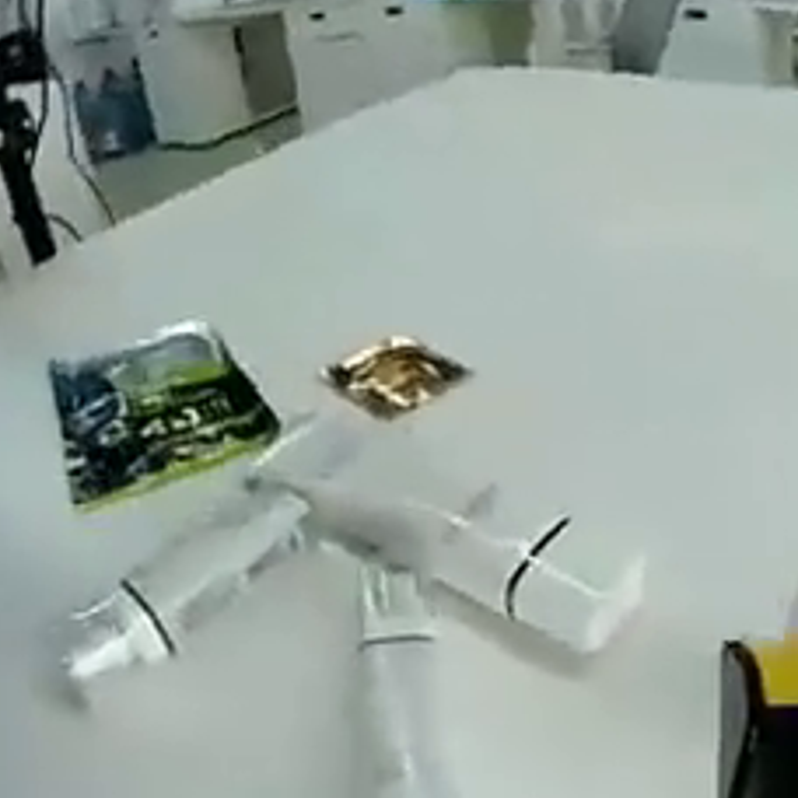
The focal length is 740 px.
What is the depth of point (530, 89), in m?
0.98
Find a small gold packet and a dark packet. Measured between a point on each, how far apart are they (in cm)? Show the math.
Small gold packet: pixel (397, 372), depth ≈ 41.2 cm
Dark packet: pixel (155, 414), depth ≈ 41.0 cm
Offset across the image ≈ 13.9 cm
Depth offset = 41.2 - 41.0 = 0.2 cm
Straight-line distance = √(offset across the image² + depth offset²) = √(13.9² + 0.2²) = 13.9 cm
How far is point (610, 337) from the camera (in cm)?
40.6
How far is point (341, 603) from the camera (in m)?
0.28
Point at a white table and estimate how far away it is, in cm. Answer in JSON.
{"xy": [687, 246], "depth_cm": 48.9}
